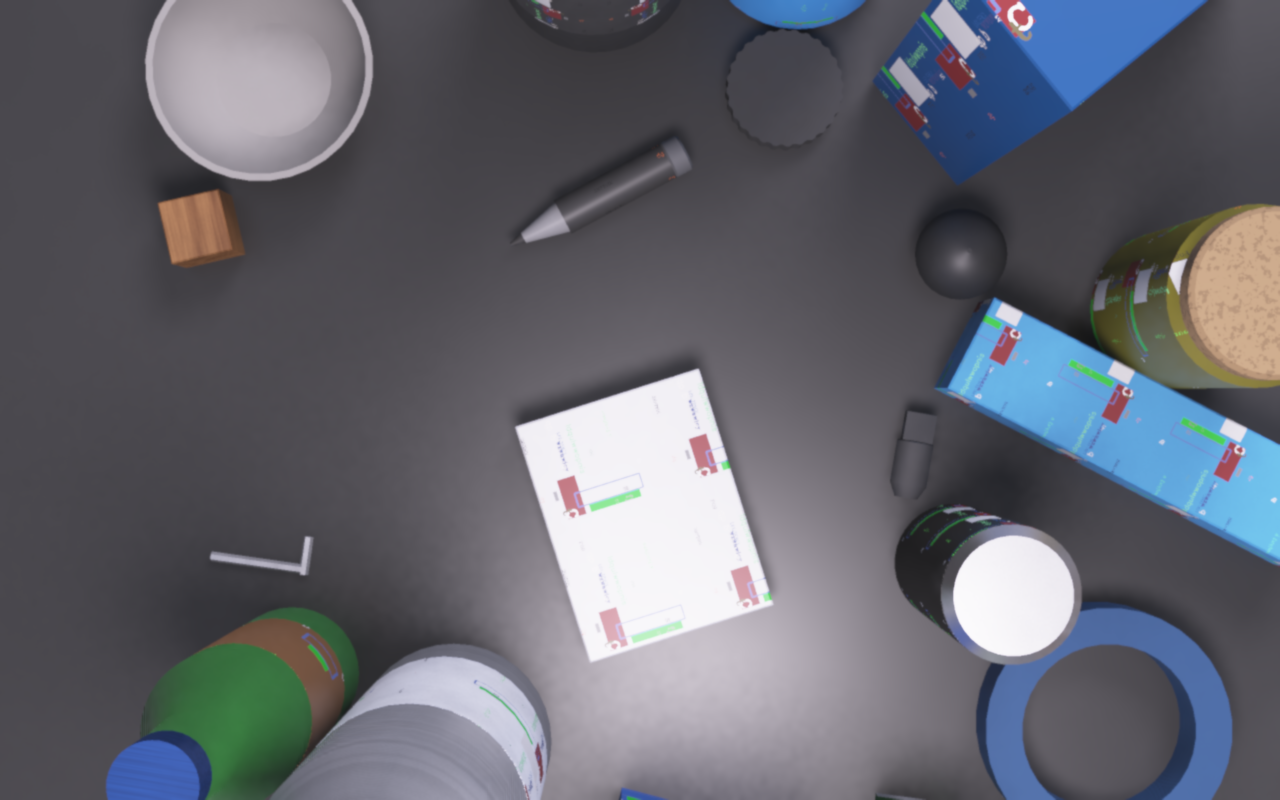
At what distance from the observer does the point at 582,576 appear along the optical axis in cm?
78.6

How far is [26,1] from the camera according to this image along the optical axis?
807 millimetres

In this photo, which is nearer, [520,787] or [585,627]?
[520,787]

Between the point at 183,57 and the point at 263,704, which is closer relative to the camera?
the point at 263,704

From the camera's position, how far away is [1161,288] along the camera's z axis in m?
0.69

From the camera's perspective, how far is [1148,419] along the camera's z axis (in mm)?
769

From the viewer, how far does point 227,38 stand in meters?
0.80

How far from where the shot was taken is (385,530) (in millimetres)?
808

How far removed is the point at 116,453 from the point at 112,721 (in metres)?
0.12

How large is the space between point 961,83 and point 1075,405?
16.3cm

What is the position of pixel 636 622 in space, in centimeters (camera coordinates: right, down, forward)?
(-0.2, 9.7, 78.6)

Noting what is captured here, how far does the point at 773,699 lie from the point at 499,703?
0.15 metres

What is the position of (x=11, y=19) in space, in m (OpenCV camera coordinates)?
(-0.282, -0.171, 0.807)

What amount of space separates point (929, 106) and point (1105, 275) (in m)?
0.11

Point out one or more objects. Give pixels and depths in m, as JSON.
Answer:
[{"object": "bowl", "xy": [259, 81], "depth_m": 0.803}, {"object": "plug", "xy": [913, 455], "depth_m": 0.793}]

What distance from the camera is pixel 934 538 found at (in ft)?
2.40

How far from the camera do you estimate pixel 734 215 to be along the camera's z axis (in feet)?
2.65
